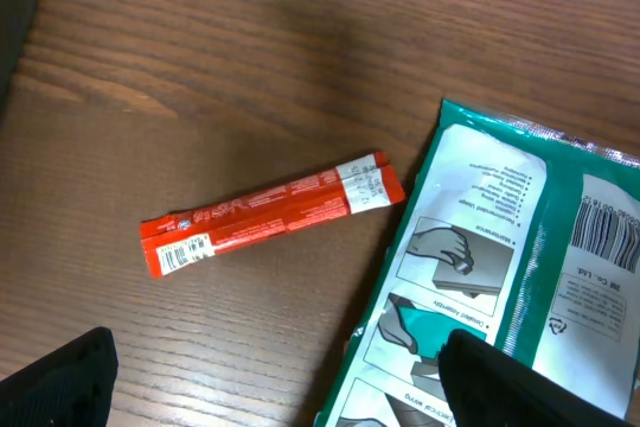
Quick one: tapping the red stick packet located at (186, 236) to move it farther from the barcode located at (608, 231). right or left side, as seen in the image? right
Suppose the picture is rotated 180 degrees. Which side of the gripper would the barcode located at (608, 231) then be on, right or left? left
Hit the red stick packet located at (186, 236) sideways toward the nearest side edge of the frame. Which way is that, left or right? left
